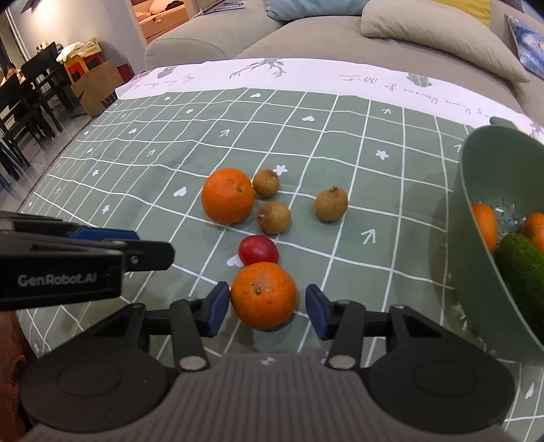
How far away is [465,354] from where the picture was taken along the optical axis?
47mm

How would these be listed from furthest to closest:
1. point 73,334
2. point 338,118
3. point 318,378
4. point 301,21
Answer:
1. point 301,21
2. point 338,118
3. point 73,334
4. point 318,378

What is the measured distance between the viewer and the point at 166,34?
56.0 cm

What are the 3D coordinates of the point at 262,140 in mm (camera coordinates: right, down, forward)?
(-7, -102, 280)

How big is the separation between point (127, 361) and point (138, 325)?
0.075ft

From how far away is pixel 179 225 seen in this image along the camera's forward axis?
23.3cm

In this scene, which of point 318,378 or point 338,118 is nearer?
point 318,378

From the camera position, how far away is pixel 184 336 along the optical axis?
0.071 m

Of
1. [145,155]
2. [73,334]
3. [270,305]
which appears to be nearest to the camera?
[270,305]

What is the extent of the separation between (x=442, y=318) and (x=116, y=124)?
1.856 feet

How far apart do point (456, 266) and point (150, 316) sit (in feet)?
0.562

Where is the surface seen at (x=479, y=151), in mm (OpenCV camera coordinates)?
(168, -62, 144)

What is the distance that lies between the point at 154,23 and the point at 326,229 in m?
3.488

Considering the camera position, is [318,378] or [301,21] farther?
[301,21]

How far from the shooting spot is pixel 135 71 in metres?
1.636

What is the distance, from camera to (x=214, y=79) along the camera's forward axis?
42.0cm

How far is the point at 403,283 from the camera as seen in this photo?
0.167m

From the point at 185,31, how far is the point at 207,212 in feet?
2.224

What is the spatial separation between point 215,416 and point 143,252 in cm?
11.5

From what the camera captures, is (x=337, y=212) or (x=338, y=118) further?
(x=338, y=118)

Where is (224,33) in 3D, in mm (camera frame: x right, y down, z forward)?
(-124, -546, 547)

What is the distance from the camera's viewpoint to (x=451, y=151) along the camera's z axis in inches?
8.98

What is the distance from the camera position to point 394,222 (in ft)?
0.640
